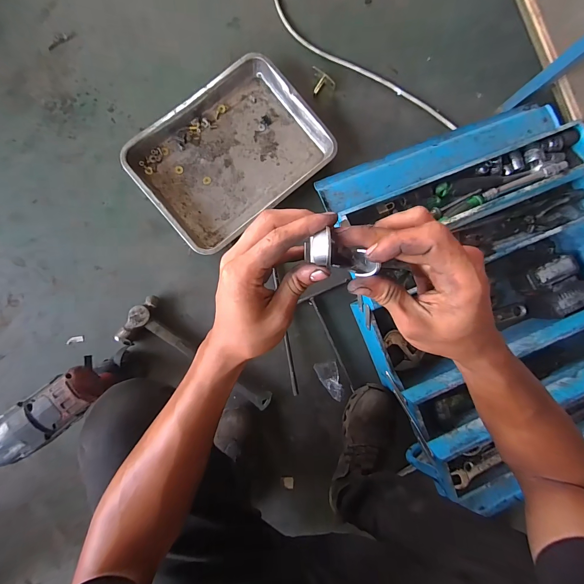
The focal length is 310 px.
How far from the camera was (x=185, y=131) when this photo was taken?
26.61 inches

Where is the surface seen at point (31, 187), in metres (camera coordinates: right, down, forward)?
(-0.546, -0.219, 0.648)

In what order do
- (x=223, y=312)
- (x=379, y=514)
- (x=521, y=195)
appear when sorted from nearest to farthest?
(x=223, y=312) → (x=379, y=514) → (x=521, y=195)

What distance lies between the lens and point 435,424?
57.1 centimetres

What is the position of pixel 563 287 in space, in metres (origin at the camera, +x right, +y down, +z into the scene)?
(0.578, -0.010, 0.659)

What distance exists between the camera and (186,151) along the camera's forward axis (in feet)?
2.238

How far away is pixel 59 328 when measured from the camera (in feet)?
2.092

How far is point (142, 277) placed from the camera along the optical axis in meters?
0.665

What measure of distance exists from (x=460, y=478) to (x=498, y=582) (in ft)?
1.030

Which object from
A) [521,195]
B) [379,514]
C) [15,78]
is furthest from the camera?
[15,78]

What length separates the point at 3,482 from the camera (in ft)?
1.992

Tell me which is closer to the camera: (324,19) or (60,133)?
(60,133)

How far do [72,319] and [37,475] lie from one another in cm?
31.2

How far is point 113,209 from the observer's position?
652 mm

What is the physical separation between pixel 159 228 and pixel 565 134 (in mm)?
837

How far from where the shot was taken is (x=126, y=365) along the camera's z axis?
23.58 inches

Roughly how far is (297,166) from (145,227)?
14.21 inches

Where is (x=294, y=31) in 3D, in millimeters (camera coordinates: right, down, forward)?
(6, -592, 704)

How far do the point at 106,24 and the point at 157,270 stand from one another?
540 mm

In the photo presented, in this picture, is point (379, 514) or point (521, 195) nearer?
point (379, 514)

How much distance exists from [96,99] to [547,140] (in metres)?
0.917

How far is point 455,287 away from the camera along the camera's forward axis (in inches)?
8.06
